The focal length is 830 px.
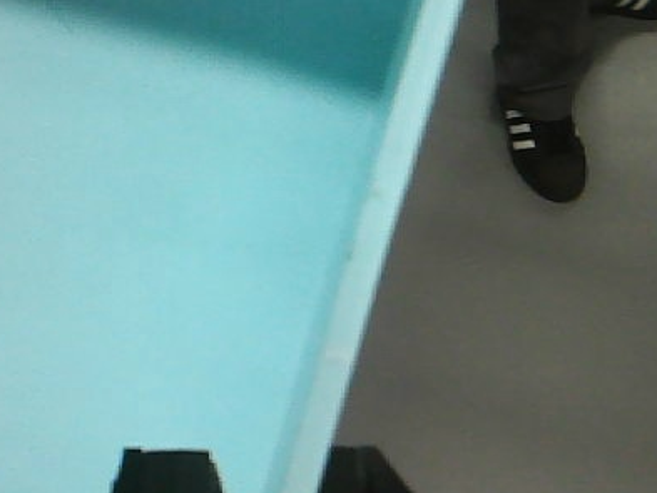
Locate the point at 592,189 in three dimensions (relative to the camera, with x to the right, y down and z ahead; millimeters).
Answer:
(403, -86, 1332)

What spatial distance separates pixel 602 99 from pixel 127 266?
1.27 m

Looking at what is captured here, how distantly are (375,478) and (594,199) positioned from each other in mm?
1284

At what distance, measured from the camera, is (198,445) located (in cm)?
20.1

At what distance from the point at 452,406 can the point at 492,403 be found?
0.06 meters

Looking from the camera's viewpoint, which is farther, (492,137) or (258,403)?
(492,137)

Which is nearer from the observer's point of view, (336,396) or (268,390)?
(336,396)

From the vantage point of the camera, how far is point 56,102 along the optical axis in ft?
0.66

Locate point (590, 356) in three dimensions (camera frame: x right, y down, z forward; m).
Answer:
(0.381, 0.163, 1.256)

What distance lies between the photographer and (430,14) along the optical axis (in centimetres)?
14.9

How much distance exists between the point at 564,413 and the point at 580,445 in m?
0.05

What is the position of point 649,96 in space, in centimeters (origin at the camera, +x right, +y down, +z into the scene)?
(49.5, -23.3, 136.5)

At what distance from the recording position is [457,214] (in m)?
1.33

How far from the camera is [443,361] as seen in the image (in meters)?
1.27

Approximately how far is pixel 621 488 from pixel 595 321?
24.0 centimetres

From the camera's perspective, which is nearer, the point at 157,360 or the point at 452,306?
the point at 157,360

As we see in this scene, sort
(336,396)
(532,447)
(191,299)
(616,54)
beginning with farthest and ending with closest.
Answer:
(616,54) > (532,447) > (191,299) > (336,396)

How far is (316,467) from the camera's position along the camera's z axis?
0.10m

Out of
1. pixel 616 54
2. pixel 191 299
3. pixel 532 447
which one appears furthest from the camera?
pixel 616 54

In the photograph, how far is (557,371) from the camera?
1.25 m

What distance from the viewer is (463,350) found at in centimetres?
127.2

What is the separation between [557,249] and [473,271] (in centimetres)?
12.6

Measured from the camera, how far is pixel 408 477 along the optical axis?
1.25m
